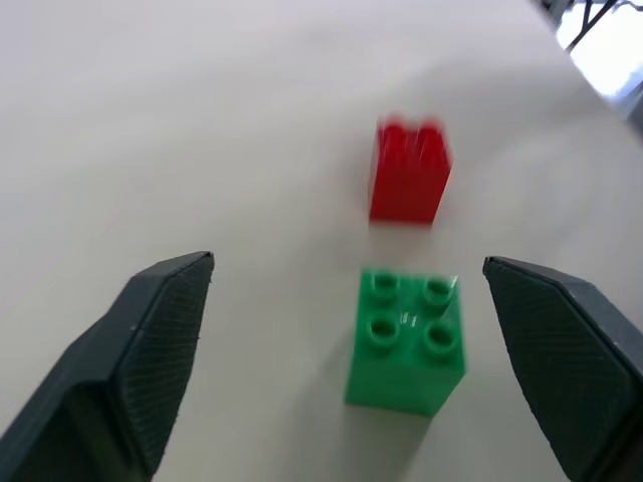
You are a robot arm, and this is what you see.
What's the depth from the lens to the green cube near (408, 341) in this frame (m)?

Estimated at 0.11 m.

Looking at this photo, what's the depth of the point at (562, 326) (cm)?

About 7 cm from the camera.

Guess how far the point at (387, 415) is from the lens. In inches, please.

I'd estimate 5 in.

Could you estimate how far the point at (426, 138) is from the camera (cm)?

Its depth is about 18 cm.

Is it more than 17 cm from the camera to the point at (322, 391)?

No.

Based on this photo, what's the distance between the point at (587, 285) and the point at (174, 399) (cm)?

Around 8 cm.

